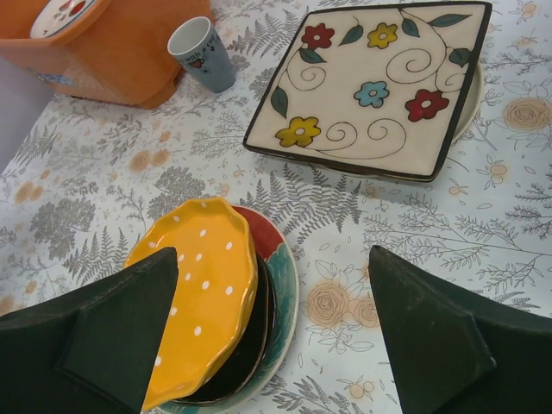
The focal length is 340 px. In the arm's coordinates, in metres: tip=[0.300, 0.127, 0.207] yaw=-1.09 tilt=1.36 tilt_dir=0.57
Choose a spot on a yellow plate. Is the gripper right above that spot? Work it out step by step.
Yellow plate: pixel (199, 294)
Spot straight below the gripper: (358, 321)
Gap right in the image ~ -0.129 m
Gap up in the image ~ 0.022 m
Image right, in the arm's axes = (cos(yaw), sin(yaw)) = (cos(-1.09), sin(-1.09)) = (0.462, -0.887)
Image up, in the arm's axes = (-sin(yaw), cos(yaw)) = (0.887, 0.462)
Move = gap right * image right + gap up * image up = -0.129 * (0.462, -0.887) + 0.022 * (0.887, 0.462) = (-0.040, 0.125) m
Goal = tip + move = (0.300, 0.127) + (-0.040, 0.125) = (0.260, 0.252) m
Length of the move = sqrt((-0.040)**2 + 0.125**2) = 0.131 m
Lined up (within 0.02 m)? 0.131 >= 0.02, so no
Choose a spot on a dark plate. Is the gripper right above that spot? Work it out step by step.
Dark plate: pixel (251, 349)
Spot straight below the gripper: (358, 321)
Gap right in the image ~ -0.076 m
Gap up in the image ~ -0.027 m
Image right, in the arm's axes = (cos(yaw), sin(yaw)) = (cos(-1.09), sin(-1.09)) = (0.462, -0.887)
Image up, in the arm's axes = (-sin(yaw), cos(yaw)) = (0.887, 0.462)
Move = gap right * image right + gap up * image up = -0.076 * (0.462, -0.887) + (-0.027) * (0.887, 0.462) = (-0.059, 0.055) m
Goal = tip + move = (0.300, 0.127) + (-0.059, 0.055) = (0.241, 0.182) m
Length of the move = sqrt((-0.059)**2 + 0.055**2) = 0.081 m
Lined up (within 0.02 m)? 0.081 >= 0.02, so no
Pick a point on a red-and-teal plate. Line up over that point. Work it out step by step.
Red-and-teal plate: pixel (280, 260)
Spot straight below the gripper: (358, 321)
Gap right in the image ~ -0.065 m
Gap up in the image ~ 0.059 m
Image right, in the arm's axes = (cos(yaw), sin(yaw)) = (cos(-1.09), sin(-1.09)) = (0.462, -0.887)
Image up, in the arm's axes = (-sin(yaw), cos(yaw)) = (0.887, 0.462)
Move = gap right * image right + gap up * image up = -0.065 * (0.462, -0.887) + 0.059 * (0.887, 0.462) = (0.022, 0.085) m
Goal = tip + move = (0.300, 0.127) + (0.022, 0.085) = (0.322, 0.212) m
Length of the move = sqrt(0.022**2 + 0.085**2) = 0.088 m
Lined up to begin with (within 0.02 m)? 0.088 >= 0.02, so no
